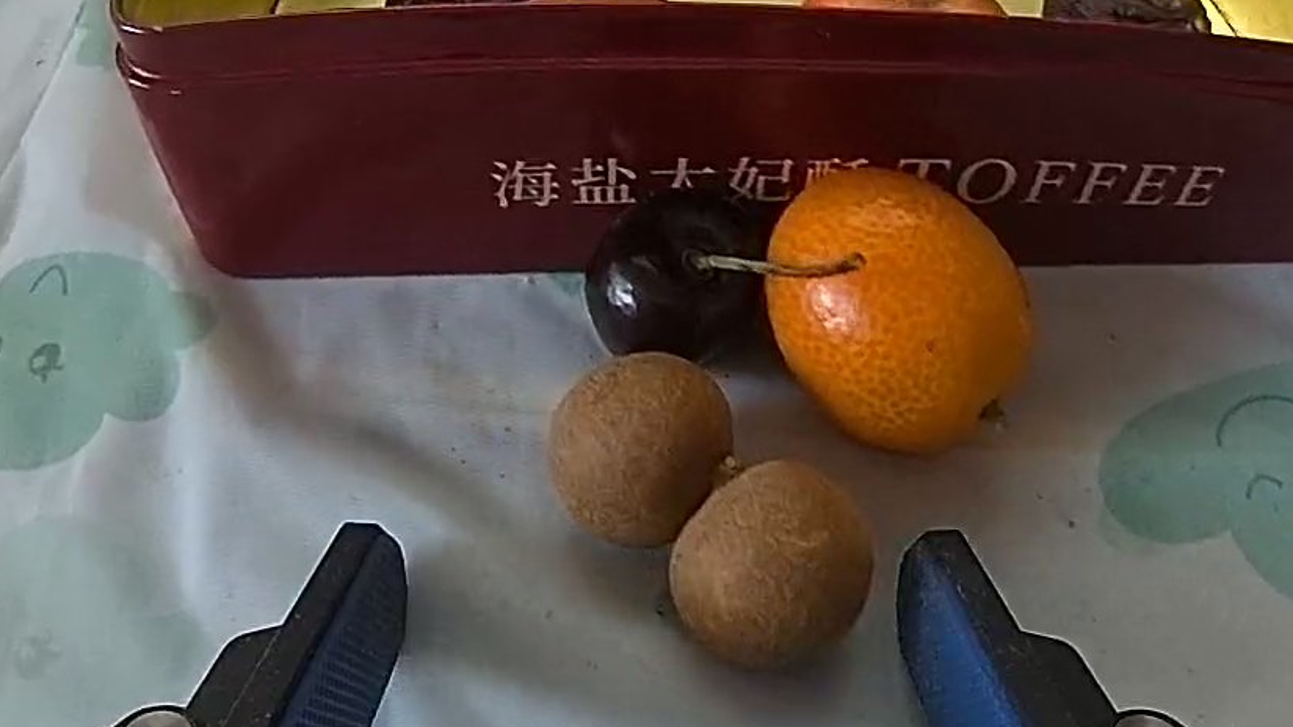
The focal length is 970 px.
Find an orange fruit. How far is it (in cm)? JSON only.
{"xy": [908, 337], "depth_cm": 11.9}
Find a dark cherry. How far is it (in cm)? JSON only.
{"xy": [646, 295], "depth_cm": 13.0}
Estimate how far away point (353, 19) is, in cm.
11.9
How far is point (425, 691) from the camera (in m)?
0.11
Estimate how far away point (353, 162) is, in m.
0.14
